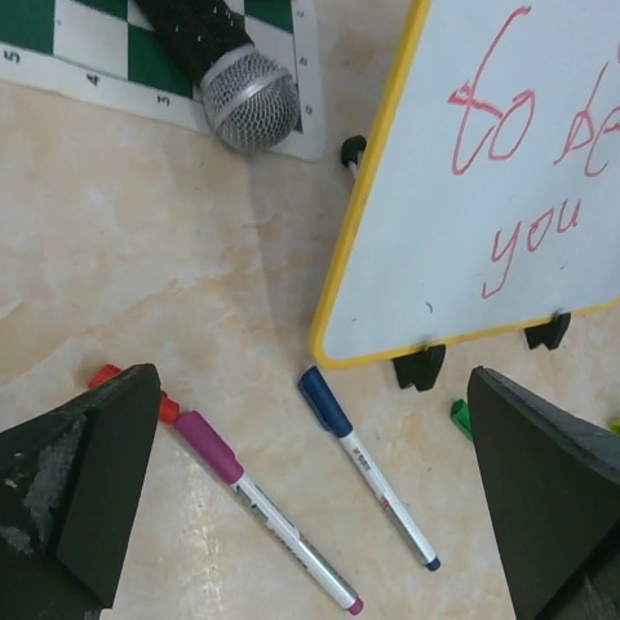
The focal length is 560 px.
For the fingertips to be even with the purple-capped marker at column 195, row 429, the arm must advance 4.4 centimeters.
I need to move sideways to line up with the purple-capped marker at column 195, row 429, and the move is 5.3 centimeters left.
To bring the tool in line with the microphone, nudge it left.
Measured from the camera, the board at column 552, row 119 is 28.9 centimeters away.
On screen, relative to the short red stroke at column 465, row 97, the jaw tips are lower.
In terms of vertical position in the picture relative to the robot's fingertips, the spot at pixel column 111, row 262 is further up.
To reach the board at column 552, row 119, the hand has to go right.
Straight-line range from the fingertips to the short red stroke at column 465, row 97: 16.3 centimeters.
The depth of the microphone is 28.1 centimeters.
